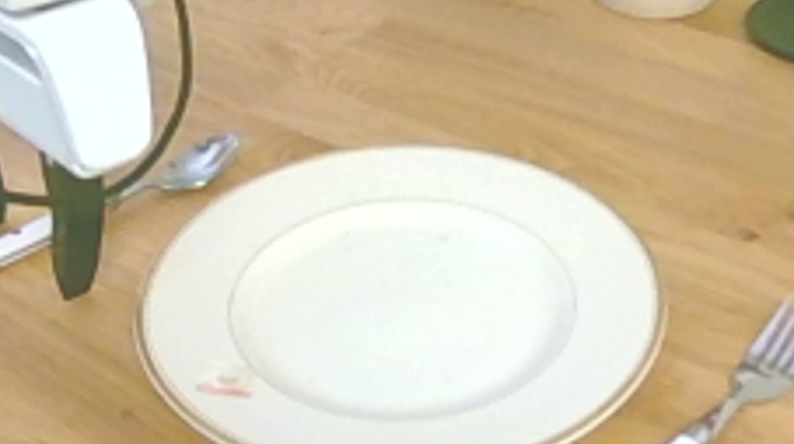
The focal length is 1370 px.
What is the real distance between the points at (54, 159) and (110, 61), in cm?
7.2
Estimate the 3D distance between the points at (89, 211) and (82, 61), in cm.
10.6
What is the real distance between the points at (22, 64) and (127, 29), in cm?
5.4
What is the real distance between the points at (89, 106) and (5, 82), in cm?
6.3
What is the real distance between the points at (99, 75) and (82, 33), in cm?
1.9
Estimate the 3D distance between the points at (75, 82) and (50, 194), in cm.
9.2
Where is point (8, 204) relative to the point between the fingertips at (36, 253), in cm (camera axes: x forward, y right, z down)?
2.3, -2.2, -2.7
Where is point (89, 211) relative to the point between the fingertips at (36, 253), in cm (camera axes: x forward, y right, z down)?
-5.9, 4.3, -1.9
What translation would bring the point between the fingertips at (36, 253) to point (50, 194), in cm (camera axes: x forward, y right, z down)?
-7.0, 2.8, -2.7
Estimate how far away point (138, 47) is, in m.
0.590
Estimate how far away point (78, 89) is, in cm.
57.5
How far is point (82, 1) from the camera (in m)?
0.577
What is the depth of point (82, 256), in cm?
67.5
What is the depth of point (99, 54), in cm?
57.8
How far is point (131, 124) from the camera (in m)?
0.599
